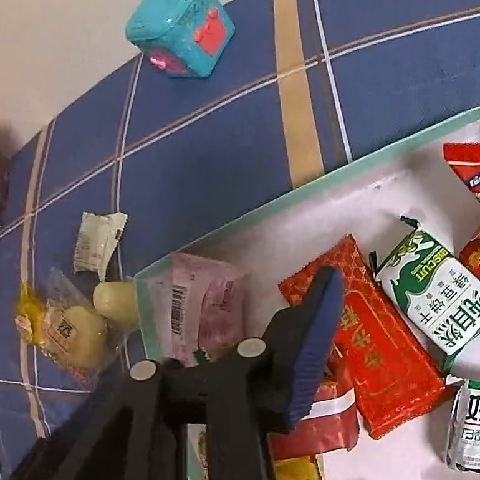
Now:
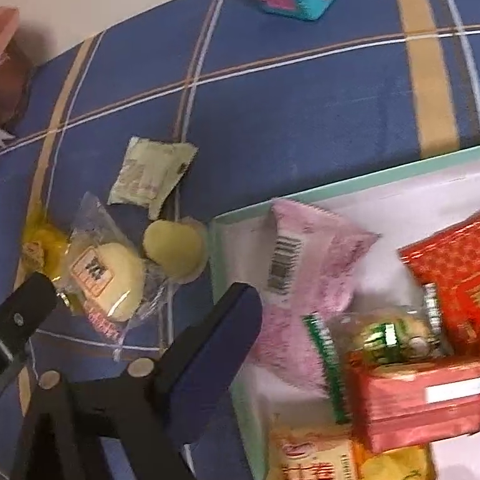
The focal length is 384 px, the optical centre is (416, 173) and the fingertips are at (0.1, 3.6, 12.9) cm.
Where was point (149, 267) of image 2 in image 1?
[106, 321]
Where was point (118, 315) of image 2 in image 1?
[87, 364]
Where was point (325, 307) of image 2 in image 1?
[212, 341]
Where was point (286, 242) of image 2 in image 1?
[177, 289]
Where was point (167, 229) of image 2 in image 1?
[108, 288]
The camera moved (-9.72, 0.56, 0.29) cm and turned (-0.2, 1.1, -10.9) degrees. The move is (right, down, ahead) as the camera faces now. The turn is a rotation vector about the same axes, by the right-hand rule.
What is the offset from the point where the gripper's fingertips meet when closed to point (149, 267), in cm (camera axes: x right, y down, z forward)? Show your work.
Same point in image 1: (106, 321)
Lens distortion: too large to triangulate
Estimated depth: about 21.7 cm
Right of the camera: about -18.9 cm
Down from the camera: about 6.6 cm
Offset = (right, down, depth) - fingertips = (-18.9, 6.6, 21.7) - (0.1, 3.6, 12.9) = (-19.0, 3.0, 8.8) cm
Between the fingers? no
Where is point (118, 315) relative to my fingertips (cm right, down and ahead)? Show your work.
Same point in image 1: (87, 364)
Lens distortion: too large to triangulate
Estimated depth: about 18.3 cm
Right of the camera: about -19.7 cm
Down from the camera: about 9.4 cm
Offset = (right, down, depth) - fingertips = (-19.7, 9.4, 18.3) - (0.1, 3.6, 12.9) = (-19.8, 5.8, 5.4) cm
Between the fingers? no
